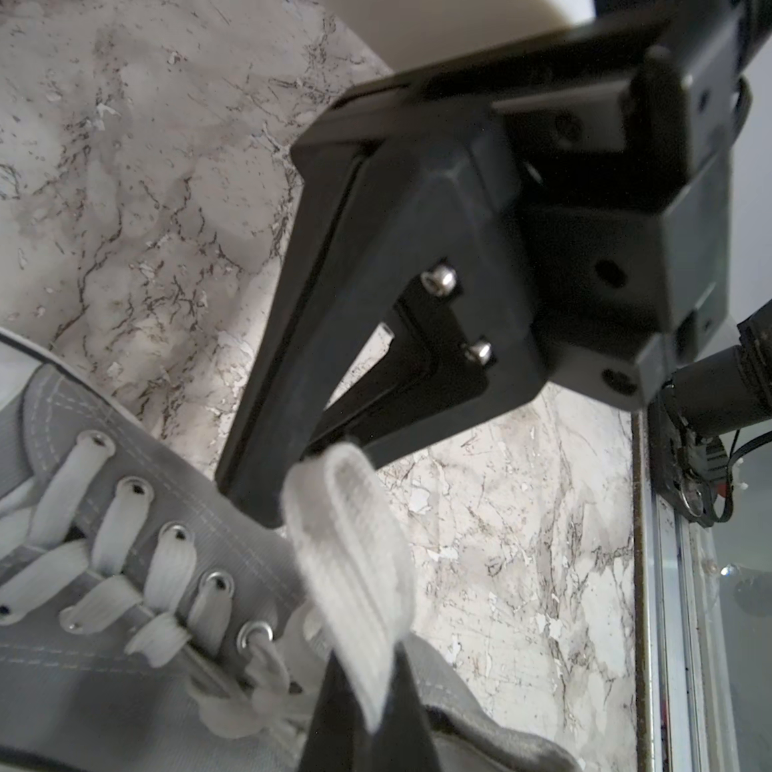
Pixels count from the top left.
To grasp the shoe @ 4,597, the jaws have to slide left.
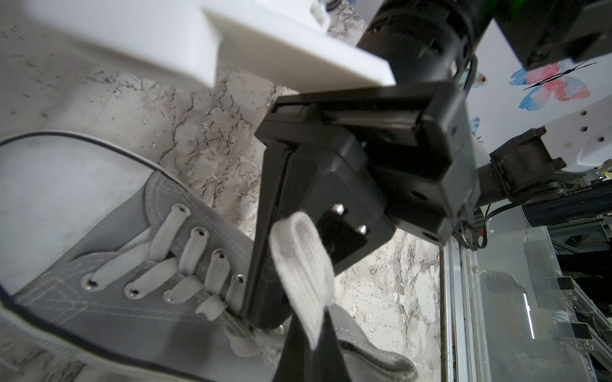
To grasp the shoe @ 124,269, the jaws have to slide left.
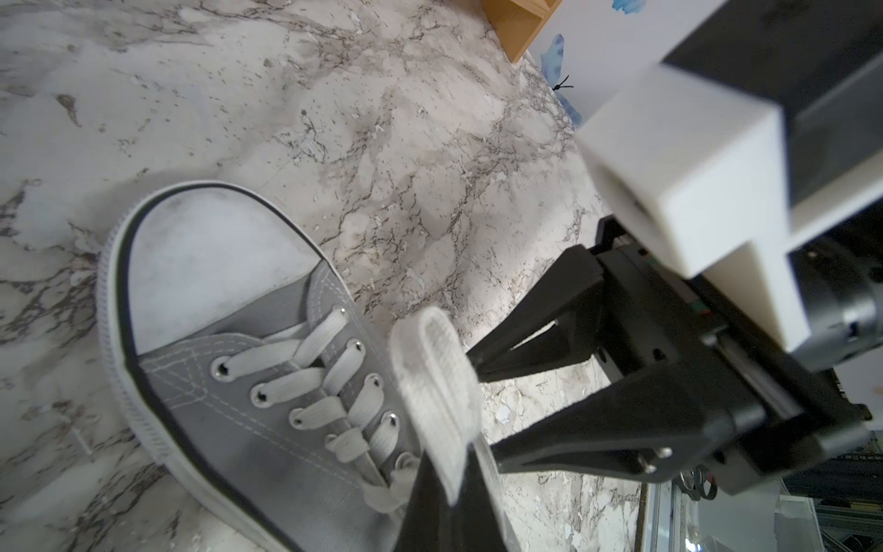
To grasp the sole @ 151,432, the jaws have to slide left.
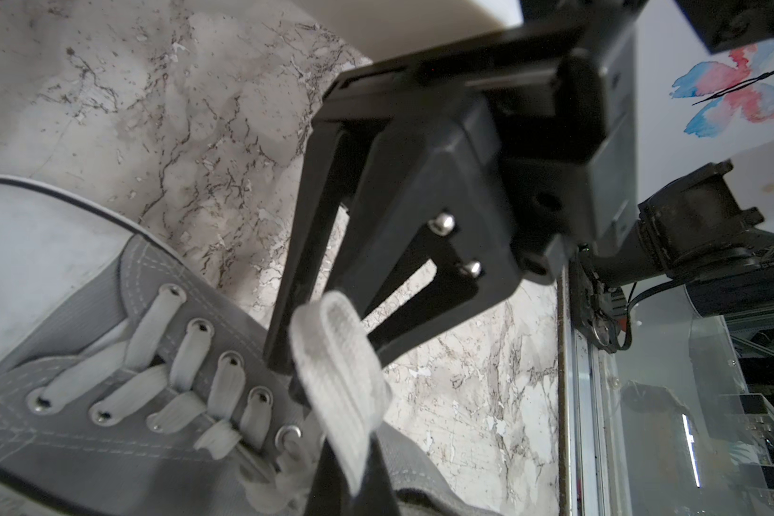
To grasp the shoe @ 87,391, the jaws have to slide left.
